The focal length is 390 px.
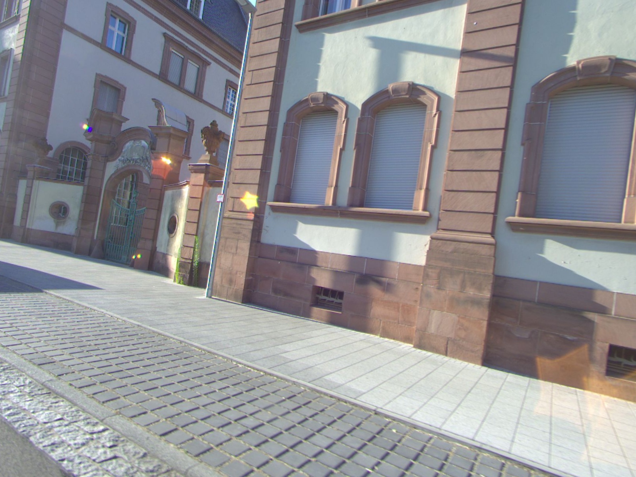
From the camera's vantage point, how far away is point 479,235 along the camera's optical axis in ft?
22.8

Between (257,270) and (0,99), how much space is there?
1924 cm

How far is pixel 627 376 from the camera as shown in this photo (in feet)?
19.7

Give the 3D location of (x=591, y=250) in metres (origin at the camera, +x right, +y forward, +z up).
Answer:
(4.25, 6.23, -0.18)

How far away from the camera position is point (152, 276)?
488 inches

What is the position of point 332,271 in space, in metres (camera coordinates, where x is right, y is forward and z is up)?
(0.30, 8.47, -0.69)

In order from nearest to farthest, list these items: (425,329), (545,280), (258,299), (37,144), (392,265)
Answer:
(545,280), (425,329), (392,265), (258,299), (37,144)

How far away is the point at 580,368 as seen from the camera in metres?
6.04

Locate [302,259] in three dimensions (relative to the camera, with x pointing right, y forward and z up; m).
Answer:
(-0.36, 8.97, -0.46)

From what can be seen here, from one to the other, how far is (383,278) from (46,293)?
22.0ft

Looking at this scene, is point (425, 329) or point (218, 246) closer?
point (425, 329)

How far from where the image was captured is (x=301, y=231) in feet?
29.9

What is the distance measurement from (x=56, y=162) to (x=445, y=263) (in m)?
20.9

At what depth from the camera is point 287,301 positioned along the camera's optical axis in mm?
8989

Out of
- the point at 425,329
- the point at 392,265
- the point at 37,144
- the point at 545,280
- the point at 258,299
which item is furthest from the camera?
the point at 37,144

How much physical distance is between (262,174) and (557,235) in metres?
6.40

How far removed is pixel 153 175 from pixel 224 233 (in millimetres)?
5869

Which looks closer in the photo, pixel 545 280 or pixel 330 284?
pixel 545 280

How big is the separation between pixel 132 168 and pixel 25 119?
7.58 metres

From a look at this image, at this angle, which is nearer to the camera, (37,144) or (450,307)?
(450,307)

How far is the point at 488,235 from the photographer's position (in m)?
6.88

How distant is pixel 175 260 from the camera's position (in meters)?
12.2

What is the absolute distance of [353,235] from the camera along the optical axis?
27.6ft
